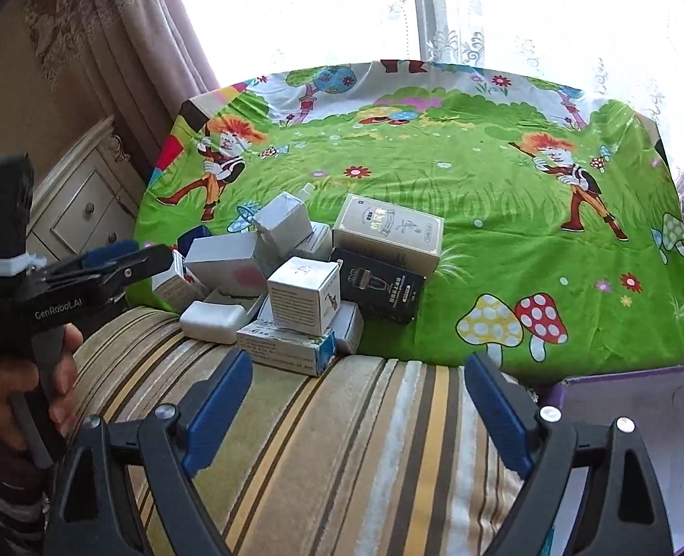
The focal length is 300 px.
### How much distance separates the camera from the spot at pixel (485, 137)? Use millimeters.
418 millimeters

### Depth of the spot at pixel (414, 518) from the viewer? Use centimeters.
11.3 centimeters

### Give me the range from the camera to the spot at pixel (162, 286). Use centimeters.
27.0 centimeters

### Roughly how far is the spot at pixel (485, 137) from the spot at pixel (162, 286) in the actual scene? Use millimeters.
517 millimeters

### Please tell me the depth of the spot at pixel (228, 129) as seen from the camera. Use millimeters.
508 millimeters

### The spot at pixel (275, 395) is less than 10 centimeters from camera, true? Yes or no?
no

